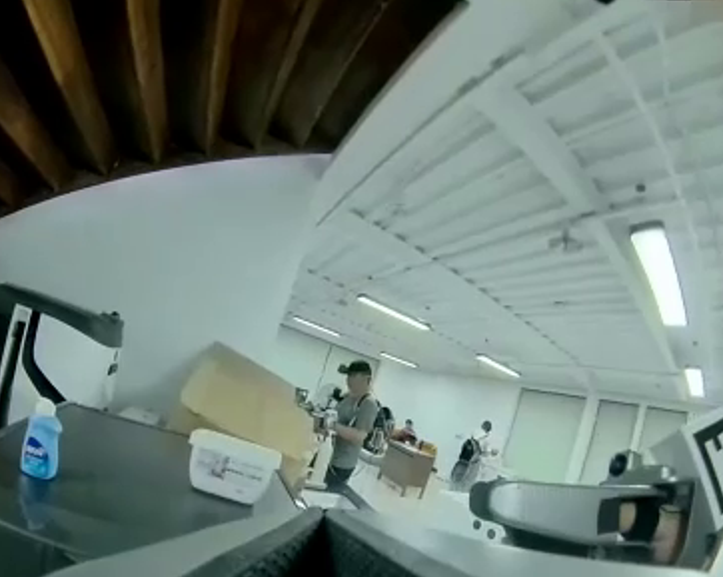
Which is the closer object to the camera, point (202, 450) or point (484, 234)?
point (202, 450)

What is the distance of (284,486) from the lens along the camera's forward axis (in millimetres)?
540

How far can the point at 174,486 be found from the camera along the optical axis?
0.370m

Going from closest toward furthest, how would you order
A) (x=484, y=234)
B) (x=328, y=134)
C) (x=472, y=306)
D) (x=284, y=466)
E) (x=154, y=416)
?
1. (x=284, y=466)
2. (x=154, y=416)
3. (x=328, y=134)
4. (x=484, y=234)
5. (x=472, y=306)

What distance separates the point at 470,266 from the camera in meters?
3.031

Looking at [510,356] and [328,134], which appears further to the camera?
[510,356]

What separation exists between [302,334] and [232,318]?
13.508ft

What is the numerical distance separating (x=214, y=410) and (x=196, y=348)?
72.9 cm

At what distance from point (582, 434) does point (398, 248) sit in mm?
4570

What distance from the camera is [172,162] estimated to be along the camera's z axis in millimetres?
1427

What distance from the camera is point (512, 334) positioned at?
4.112 m

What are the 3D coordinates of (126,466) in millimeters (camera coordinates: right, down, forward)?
(-407, 291, 363)

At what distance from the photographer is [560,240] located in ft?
5.391

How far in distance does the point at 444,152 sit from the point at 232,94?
1.228 meters

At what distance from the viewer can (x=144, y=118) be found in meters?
1.061

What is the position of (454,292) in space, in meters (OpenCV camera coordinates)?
(1.013, 0.024, 3.326)

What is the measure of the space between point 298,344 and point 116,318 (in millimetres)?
4673

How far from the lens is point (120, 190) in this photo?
133.1 centimetres

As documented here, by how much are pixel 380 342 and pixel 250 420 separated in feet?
15.463

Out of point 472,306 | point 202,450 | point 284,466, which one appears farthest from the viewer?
point 472,306

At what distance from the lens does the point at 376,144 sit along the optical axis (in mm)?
1628

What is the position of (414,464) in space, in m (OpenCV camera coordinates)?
(0.927, 2.747, 4.271)
